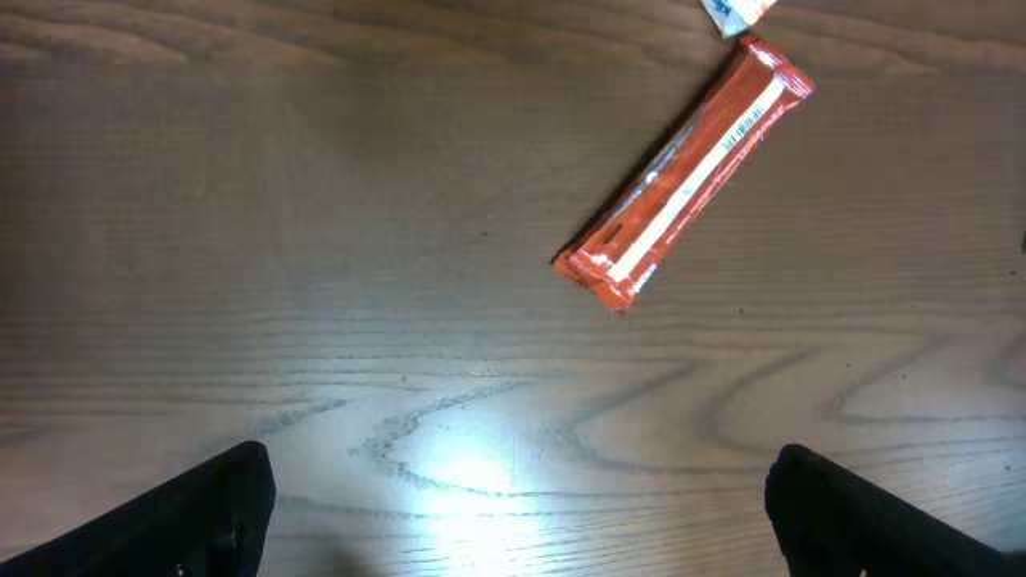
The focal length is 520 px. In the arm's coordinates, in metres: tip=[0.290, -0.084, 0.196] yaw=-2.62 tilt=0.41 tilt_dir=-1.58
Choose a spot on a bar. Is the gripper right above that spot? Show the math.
Bar: pixel (686, 173)
Where the gripper would land: (436, 311)
Error right in the image ≈ 0.140 m
Error up in the image ≈ 0.080 m
Image right, in the arm's axes = (cos(yaw), sin(yaw)) = (cos(-2.62), sin(-2.62)) = (-0.867, -0.498)
Image up, in the arm's axes = (-sin(yaw), cos(yaw)) = (0.498, -0.867)
Move = error right * image right + error up * image up = 0.140 * (-0.867, -0.498) + 0.080 * (0.498, -0.867) = (-0.082, -0.139) m
Target = tip + move = (0.290, -0.084) + (-0.082, -0.139) = (0.208, -0.223) m
Distance to move = sqrt((-0.082)^2 + (-0.139)^2) = 0.161 m
Lined up (within 0.02 m)? 0.161 >= 0.02, so no
